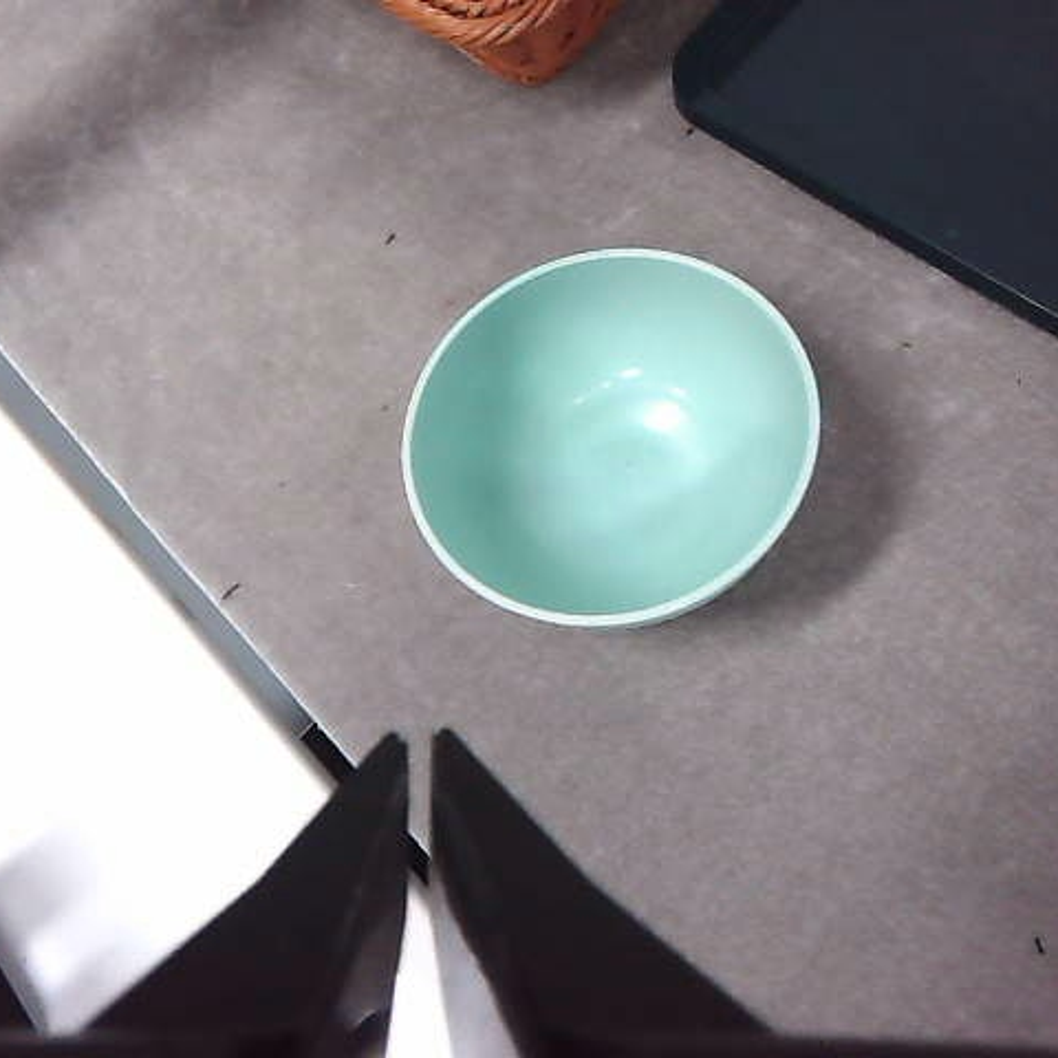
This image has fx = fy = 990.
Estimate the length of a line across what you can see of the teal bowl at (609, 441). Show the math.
Actual span ≈ 12.2 cm
Edge pixels: (404, 437), (816, 437)
Span in pixels = 816 − 404 = 412 px
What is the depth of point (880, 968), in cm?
26.8
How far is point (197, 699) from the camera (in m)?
0.366
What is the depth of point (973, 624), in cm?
29.0
